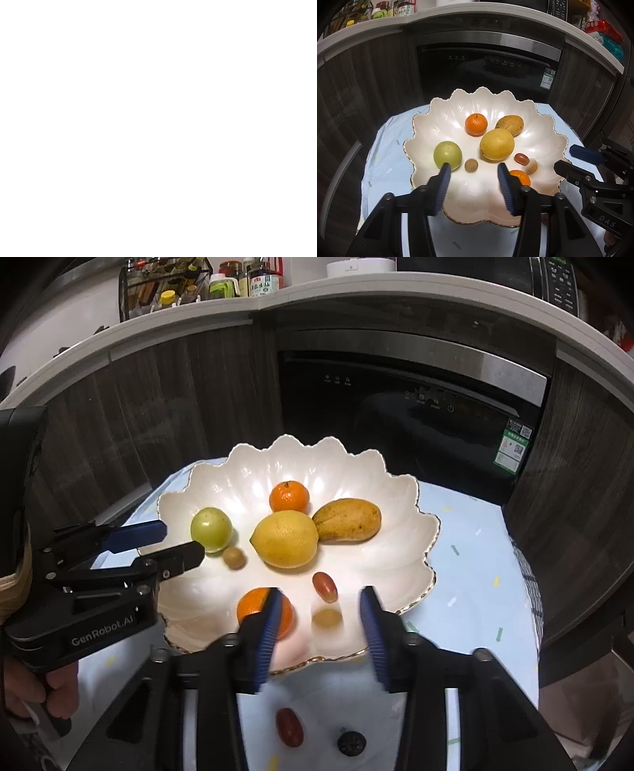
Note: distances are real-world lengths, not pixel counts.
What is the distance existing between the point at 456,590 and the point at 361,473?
0.564ft

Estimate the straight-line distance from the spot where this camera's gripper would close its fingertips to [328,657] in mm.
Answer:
40

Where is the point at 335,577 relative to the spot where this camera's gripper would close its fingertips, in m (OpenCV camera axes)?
(0.013, 0.010, 0.104)

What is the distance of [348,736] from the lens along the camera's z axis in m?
0.127

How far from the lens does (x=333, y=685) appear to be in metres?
0.166

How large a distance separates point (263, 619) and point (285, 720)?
0.112 metres

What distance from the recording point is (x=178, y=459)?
511 mm

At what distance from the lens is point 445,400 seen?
0.324m

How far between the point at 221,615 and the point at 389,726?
0.565 feet

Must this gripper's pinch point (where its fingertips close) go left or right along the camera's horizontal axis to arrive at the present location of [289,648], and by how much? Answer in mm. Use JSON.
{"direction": "left", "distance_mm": 26}

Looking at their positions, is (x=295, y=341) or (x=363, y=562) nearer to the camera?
(x=363, y=562)

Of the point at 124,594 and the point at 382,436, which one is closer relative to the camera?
the point at 124,594

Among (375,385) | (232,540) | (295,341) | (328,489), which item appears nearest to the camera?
(232,540)

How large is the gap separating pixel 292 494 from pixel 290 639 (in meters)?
0.155

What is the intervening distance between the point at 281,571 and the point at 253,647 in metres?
0.165

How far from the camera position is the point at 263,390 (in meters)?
0.585

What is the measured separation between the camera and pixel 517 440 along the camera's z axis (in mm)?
267

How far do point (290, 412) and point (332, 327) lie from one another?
0.272 metres

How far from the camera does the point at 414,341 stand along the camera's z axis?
11.33 inches

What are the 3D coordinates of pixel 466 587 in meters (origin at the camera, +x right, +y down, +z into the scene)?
(0.154, 0.061, 0.219)

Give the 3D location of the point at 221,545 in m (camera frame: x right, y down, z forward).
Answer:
(-0.105, 0.018, 0.241)

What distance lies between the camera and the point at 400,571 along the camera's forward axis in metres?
0.204

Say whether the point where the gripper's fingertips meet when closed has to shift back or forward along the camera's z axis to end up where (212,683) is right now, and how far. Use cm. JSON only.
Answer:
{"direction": "back", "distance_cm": 7.5}

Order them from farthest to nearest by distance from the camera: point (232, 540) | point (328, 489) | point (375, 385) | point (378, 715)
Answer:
point (375, 385) > point (328, 489) > point (232, 540) > point (378, 715)

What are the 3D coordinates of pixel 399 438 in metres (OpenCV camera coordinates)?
(0.153, -0.178, 0.435)

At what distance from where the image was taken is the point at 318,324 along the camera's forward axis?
37.8 centimetres

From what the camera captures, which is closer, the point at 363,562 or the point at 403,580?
the point at 403,580
